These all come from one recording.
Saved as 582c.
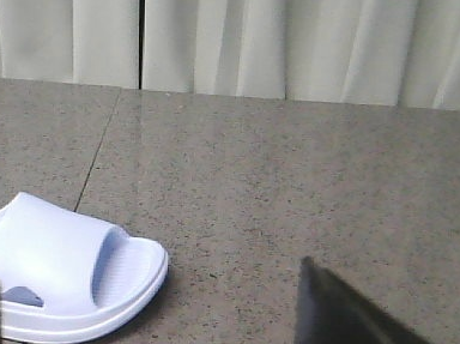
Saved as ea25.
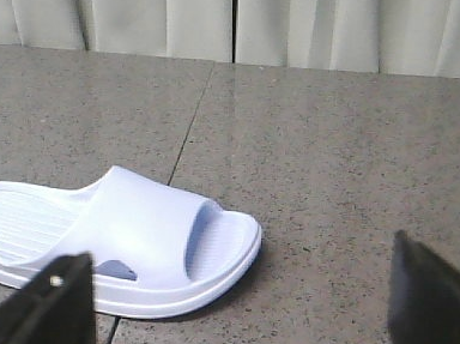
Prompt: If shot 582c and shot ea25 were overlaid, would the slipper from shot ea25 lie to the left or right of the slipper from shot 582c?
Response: Right

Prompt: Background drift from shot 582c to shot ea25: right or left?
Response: Right

